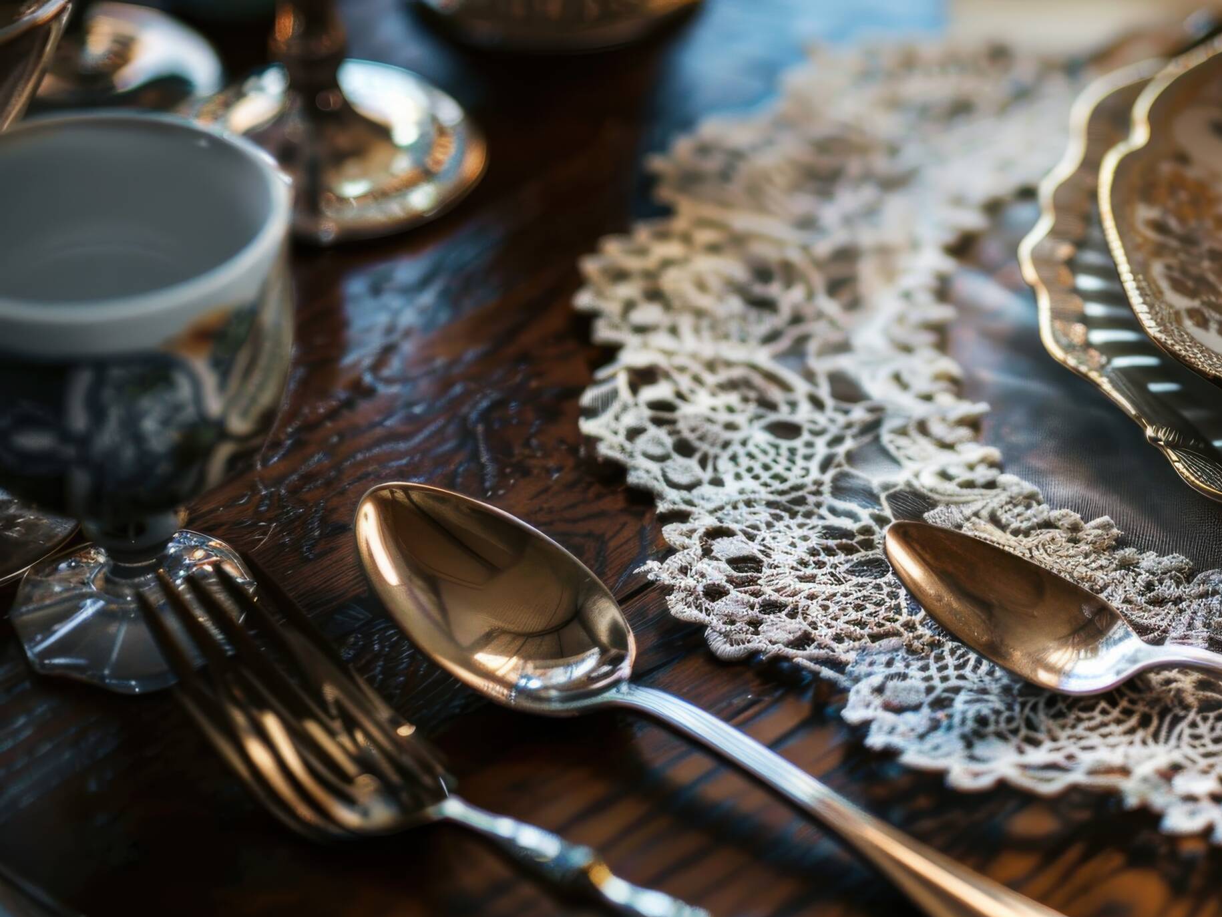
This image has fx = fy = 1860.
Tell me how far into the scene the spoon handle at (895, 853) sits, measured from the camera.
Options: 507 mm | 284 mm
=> 284 mm
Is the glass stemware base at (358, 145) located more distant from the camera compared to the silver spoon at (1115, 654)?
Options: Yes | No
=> Yes
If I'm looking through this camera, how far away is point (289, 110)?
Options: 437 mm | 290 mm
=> 437 mm
